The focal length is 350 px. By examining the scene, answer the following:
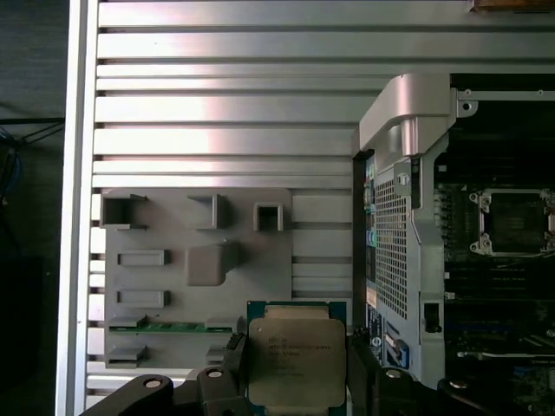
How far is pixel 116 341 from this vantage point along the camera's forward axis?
39.6 cm

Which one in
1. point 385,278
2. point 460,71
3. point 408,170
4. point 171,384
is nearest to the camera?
point 171,384

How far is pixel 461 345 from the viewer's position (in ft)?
1.04

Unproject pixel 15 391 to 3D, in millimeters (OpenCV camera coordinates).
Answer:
(-940, 643, 1224)

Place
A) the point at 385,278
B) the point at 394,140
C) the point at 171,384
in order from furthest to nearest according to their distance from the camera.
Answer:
the point at 385,278 > the point at 394,140 > the point at 171,384

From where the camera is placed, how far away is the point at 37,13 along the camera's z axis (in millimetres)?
1301

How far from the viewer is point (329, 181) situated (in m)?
0.40

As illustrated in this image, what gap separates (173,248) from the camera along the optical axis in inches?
15.73

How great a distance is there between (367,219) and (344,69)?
182 mm

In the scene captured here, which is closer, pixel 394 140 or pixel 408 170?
pixel 408 170

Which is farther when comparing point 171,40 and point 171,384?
point 171,40

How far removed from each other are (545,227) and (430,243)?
0.780 feet

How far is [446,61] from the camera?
40.7 centimetres

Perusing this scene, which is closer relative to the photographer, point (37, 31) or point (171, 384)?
point (171, 384)

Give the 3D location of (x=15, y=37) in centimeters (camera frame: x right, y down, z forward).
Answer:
(-100.0, -67.1, 130.3)

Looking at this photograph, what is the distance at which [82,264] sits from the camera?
40.8 centimetres

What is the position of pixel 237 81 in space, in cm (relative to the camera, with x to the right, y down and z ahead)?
(-4.7, -15.7, 41.2)

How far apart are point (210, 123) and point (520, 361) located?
15.64 inches

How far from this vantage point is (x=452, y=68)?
406mm

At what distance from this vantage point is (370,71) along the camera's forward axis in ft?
1.34

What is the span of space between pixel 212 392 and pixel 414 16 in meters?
0.46

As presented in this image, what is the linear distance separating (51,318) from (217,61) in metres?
1.25

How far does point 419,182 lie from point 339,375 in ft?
0.51
